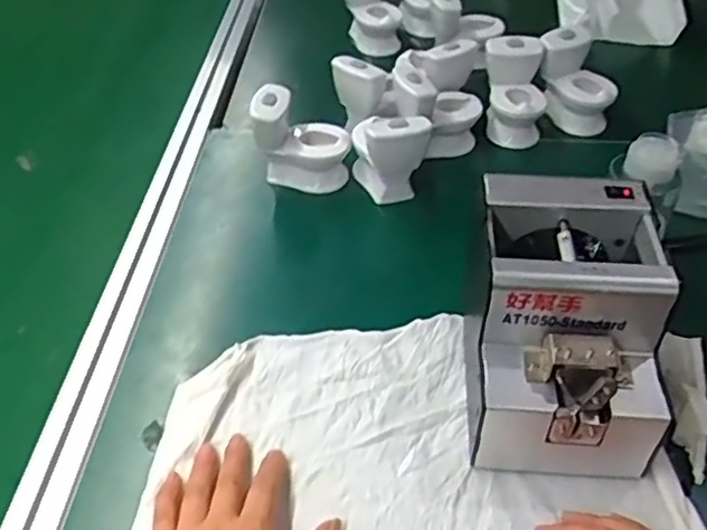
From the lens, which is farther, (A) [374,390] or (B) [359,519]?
(A) [374,390]

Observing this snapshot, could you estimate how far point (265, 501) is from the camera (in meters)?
0.475

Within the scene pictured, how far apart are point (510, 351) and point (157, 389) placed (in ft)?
0.932

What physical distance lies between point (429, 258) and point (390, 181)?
9.8cm

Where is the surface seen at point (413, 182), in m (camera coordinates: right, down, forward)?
(0.064, -0.089, 0.754)

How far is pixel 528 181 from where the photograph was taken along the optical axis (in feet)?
1.735

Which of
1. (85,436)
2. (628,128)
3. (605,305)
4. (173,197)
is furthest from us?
(628,128)

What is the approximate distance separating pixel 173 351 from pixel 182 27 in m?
0.940

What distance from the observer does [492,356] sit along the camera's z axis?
50.6cm

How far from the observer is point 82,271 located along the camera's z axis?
67.5cm

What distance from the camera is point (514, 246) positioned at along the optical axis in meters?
0.550

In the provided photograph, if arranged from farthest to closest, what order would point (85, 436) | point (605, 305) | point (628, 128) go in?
point (628, 128) > point (85, 436) > point (605, 305)

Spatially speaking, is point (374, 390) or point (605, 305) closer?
point (605, 305)

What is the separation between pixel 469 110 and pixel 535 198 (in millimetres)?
311

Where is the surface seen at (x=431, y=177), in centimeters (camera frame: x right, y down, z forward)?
(8.5, -9.7, 76.9)

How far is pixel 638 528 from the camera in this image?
47.2 centimetres

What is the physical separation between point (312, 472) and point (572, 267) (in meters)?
0.237

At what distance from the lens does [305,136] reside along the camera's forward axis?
2.470 feet

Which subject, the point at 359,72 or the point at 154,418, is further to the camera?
the point at 359,72

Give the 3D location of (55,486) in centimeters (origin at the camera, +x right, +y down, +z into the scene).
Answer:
(-21.8, 16.2, 51.2)

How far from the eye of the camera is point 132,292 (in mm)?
653

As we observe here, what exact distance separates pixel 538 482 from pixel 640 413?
96 mm

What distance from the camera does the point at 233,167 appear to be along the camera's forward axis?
30.67 inches
